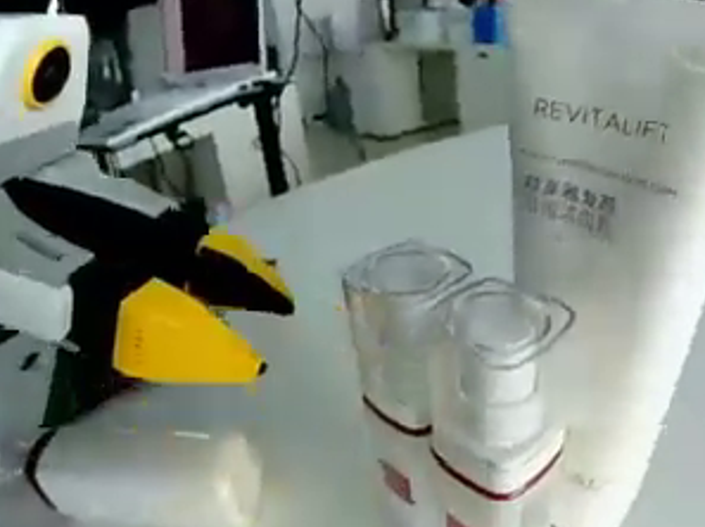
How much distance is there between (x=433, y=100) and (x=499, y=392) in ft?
12.028

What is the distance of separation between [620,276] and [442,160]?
1.823ft

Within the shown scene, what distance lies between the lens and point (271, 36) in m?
0.668

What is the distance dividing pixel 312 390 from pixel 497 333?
0.630 feet

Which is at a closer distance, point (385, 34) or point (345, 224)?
point (345, 224)

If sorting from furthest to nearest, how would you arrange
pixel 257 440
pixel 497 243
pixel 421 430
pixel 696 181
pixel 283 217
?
pixel 283 217, pixel 497 243, pixel 257 440, pixel 421 430, pixel 696 181

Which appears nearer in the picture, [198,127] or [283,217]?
[283,217]

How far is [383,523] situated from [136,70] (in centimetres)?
500.2

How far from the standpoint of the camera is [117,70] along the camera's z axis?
4.175m

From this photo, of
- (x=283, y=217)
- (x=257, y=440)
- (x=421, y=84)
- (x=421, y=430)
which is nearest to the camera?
(x=421, y=430)

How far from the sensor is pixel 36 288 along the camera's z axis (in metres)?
0.142

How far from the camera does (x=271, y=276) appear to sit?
209mm

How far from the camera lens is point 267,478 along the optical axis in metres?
0.221

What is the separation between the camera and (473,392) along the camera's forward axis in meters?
0.099

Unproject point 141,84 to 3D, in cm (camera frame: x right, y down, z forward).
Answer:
(-203.6, -178.9, 432.1)

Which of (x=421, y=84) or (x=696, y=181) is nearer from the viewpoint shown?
(x=696, y=181)

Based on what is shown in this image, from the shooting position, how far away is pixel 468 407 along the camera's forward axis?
10.3 cm

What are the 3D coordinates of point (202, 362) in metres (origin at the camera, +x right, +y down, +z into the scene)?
(-0.047, 0.029, 0.149)

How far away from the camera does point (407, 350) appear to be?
0.390ft

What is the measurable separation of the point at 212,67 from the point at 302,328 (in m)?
0.602

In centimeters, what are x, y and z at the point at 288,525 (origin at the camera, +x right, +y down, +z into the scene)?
(-3.1, 11.1, 19.4)

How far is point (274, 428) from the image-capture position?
9.87 inches

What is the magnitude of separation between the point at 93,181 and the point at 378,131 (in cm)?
348.0
